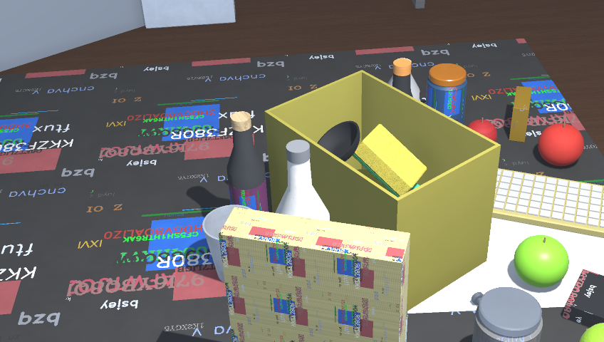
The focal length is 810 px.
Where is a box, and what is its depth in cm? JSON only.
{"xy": [520, 114], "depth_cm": 151.0}
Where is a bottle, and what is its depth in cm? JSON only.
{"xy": [246, 167], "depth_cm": 124.3}
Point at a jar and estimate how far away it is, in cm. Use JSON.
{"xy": [508, 317], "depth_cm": 100.9}
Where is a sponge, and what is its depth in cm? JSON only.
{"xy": [389, 161], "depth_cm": 122.3}
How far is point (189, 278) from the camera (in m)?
1.268
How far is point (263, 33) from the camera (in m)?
3.372
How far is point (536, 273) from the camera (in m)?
1.181
